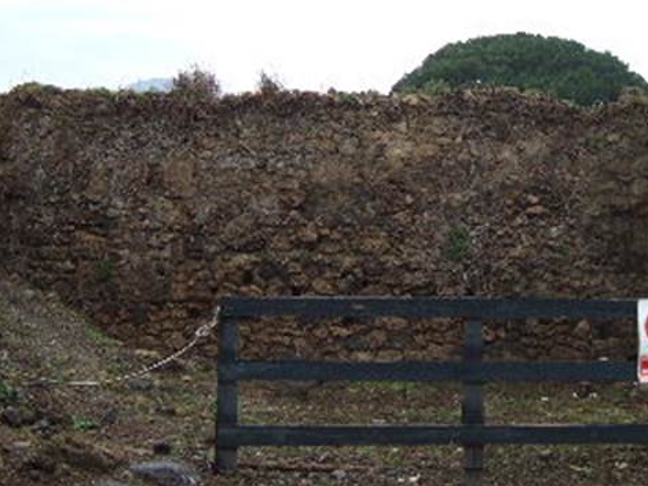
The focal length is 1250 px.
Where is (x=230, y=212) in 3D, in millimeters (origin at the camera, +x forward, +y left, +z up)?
(15340, 1134, 371)

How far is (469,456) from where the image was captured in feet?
26.8

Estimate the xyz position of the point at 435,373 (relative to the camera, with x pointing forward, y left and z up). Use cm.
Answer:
(815, -73, -85)

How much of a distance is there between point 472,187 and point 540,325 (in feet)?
6.16

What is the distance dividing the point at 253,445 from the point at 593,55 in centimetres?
2171

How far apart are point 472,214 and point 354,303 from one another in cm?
728

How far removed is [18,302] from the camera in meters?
14.4

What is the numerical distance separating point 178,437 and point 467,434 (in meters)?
2.55

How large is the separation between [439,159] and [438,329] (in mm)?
2099

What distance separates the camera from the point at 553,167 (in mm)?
15395

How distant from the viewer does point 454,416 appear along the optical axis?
12270mm

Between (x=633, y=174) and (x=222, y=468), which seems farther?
(x=633, y=174)

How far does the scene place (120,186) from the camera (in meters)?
15.5

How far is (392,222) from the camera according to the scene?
15.3 m

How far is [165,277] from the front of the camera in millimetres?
15386

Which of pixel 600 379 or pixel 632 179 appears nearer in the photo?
pixel 600 379

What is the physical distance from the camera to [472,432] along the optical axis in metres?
8.12

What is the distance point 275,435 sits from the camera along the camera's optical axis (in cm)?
809

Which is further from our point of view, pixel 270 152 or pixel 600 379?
pixel 270 152

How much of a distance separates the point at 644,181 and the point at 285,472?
8.34m

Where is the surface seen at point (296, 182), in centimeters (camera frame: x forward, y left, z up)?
(1532, 33, 74)
